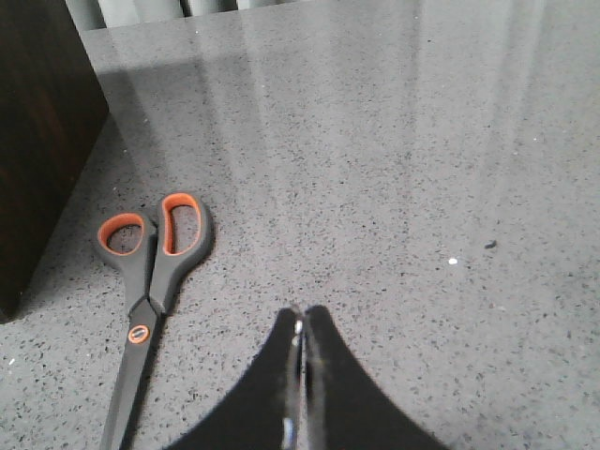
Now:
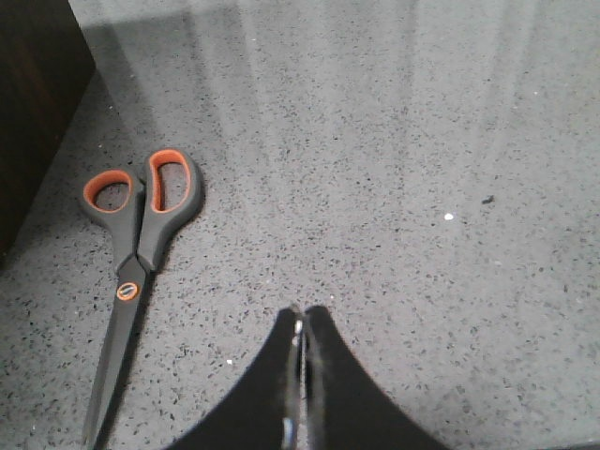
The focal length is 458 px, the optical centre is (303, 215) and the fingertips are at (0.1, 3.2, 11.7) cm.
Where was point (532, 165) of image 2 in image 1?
[533, 210]
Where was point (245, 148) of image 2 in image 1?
[253, 191]
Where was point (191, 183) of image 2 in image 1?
[202, 225]
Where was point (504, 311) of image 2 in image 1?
[509, 357]
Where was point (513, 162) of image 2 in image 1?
[514, 207]
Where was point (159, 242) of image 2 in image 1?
[170, 284]
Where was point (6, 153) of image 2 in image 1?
[24, 197]
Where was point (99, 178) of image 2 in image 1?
[113, 221]
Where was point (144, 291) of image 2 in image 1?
[155, 334]
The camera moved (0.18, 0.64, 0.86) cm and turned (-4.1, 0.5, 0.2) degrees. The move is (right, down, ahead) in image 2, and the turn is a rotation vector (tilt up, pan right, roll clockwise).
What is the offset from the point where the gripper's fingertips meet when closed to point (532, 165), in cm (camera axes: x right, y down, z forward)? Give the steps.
Same point in image 1: (533, 210)
Lens distortion: small
With the camera's turn undone = (533, 210) rotated by (4.1, -0.5, -0.2) degrees = (529, 176)
Disparity in y = 176 - 165 = 11 px
Pixels from centre = 176 - 215 = -39 px
Depth = (focal length * move down - pixels from centre * move ahead) / disparity = (458 * 0.64 - (-39) * 0.86) / 11 = (293.12 - (-33.54)) / 11 = 326.66 / 11 = 29.7 cm
Right of the camera: about 14.6 cm
Down from the camera: about -3.2 cm
From the fingertips = (right, down, depth) - fingertips = (14.6, -3.2, 29.7) - (0.1, 3.2, 11.7) = (14.5, -6.4, 18.0) cm
Between the fingers? no
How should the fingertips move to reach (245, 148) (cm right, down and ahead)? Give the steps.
Same point in image 1: (253, 191)
Lens distortion: small
With the camera's turn undone = (253, 191) rotated by (4.1, -0.5, -0.2) degrees = (248, 158)
Disparity in y = 158 - 148 = 10 px
Pixels from centre = 158 - 215 = -57 px
Depth = (focal length * move down - pixels from centre * move ahead) / disparity = (458 * 0.64 - (-57) * 0.86) / 10 = (293.12 - (-49.02)) / 10 = 342.14 / 10 = 34.2 cm
Right of the camera = (x - centre x) * depth / focal length = (245 - 303) * 34.2 / 458 = -4.3 cm
Down from the camera = (y - centre y) * depth / focal length = (148 - 215) * 34.2 / 458 = -5.0 cm
From the fingertips = (right, down, depth) - fingertips = (-4.3, -5.0, 34.2) - (0.1, 3.2, 11.7) = (-4.4, -8.2, 22.5) cm
Between the fingers? no
